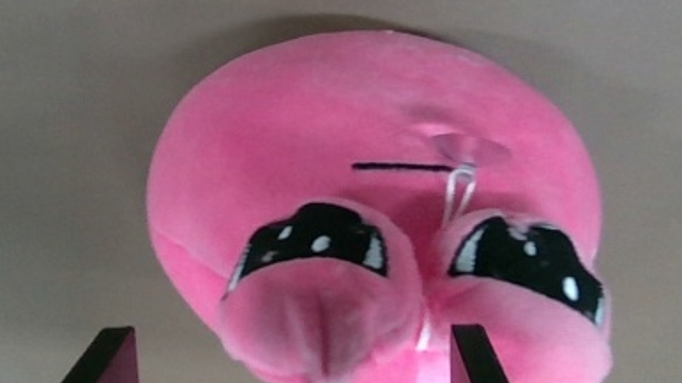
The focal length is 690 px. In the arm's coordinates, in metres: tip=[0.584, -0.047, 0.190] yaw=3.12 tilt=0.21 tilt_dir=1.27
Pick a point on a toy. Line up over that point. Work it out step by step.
Toy: at (363, 191)
Going straight down, the gripper lands at: (297, 322)
Error right in the image ≈ 0.016 m
Error up in the image ≈ 0.009 m
Image right, in the arm's axes = (cos(yaw), sin(yaw)) = (cos(3.12), sin(3.12)) = (-1.000, 0.022)
Image up, in the arm's axes = (-sin(yaw), cos(yaw)) = (-0.022, -1.000)
Move = error right * image right + error up * image up = 0.016 * (-1.000, 0.022) + 0.009 * (-0.022, -1.000) = (-0.016, -0.009) m
New position = tip + move = (0.584, -0.047) + (-0.016, -0.009) = (0.568, -0.056) m
Distance to move = sqrt((-0.016)^2 + (-0.009)^2) = 0.018 m
Lined up before the move (within 0.02 m)? 0.018 < 0.02, so yes
